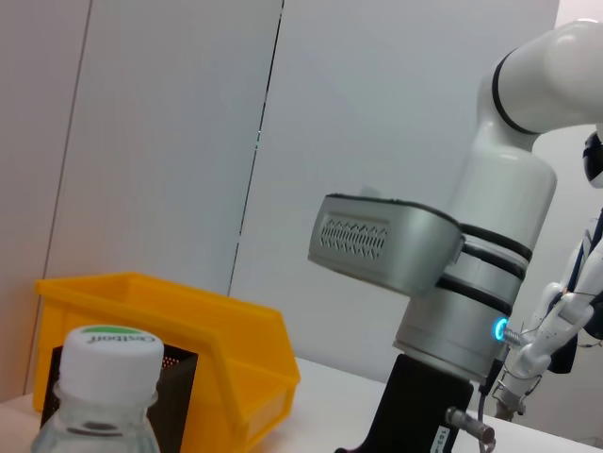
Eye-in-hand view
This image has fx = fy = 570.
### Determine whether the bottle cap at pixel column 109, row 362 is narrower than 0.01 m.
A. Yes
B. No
B. No

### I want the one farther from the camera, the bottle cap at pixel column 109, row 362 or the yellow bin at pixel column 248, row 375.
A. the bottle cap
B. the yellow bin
B. the yellow bin

